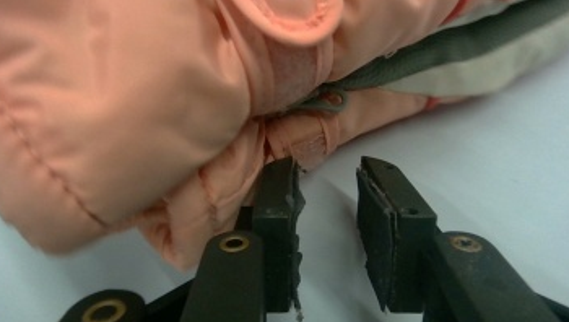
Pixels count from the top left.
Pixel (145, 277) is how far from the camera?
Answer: 10.7 centimeters
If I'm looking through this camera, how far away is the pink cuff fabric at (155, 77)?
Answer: 6.2 centimeters
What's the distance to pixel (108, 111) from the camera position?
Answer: 6.2 centimeters
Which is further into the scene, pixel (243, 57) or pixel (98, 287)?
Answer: Pixel (98, 287)
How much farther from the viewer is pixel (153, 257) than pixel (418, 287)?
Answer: 4.7 centimeters
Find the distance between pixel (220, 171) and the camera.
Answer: 8.1 centimeters
